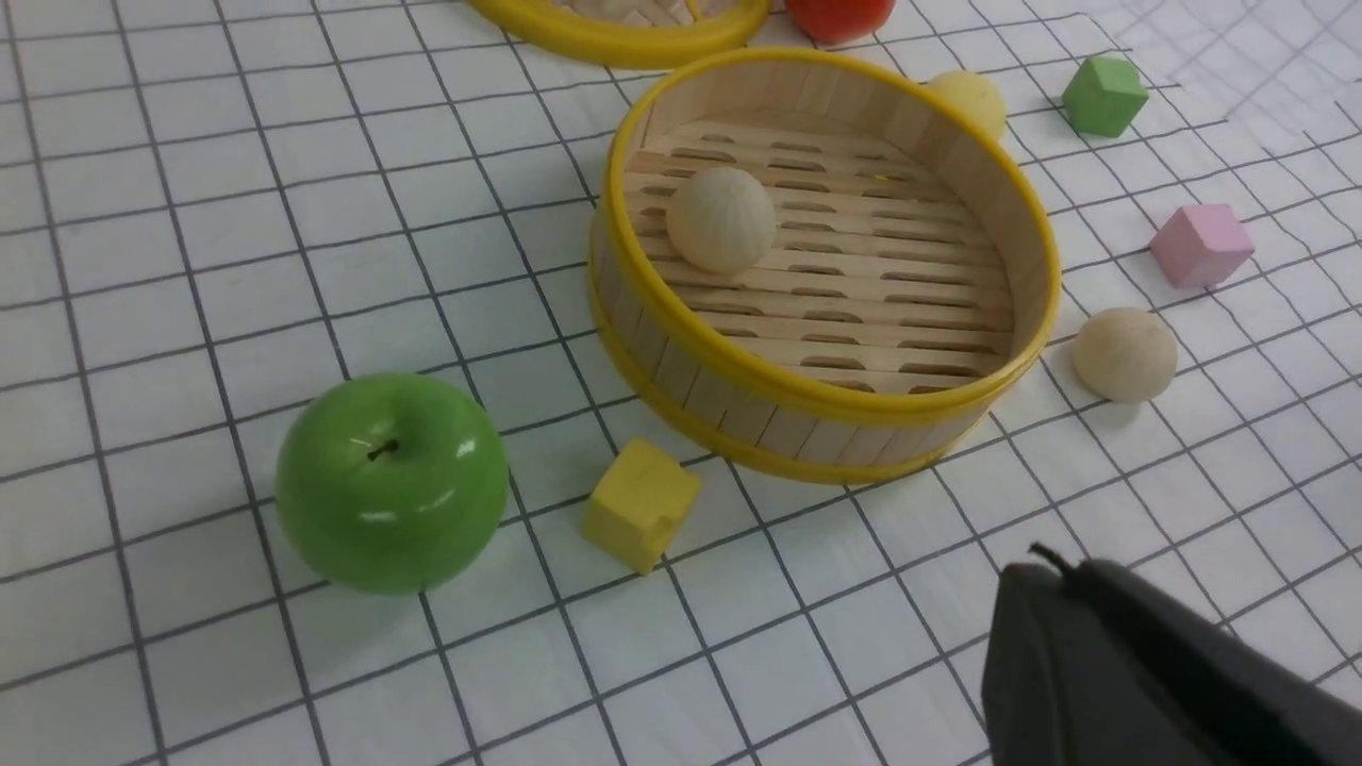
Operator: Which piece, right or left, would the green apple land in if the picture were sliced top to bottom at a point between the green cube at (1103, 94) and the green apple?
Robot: left
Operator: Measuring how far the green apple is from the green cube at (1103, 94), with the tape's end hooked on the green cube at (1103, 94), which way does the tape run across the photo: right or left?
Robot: left
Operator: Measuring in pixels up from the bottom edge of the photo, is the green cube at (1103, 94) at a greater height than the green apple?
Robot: yes
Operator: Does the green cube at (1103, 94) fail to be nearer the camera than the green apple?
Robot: yes
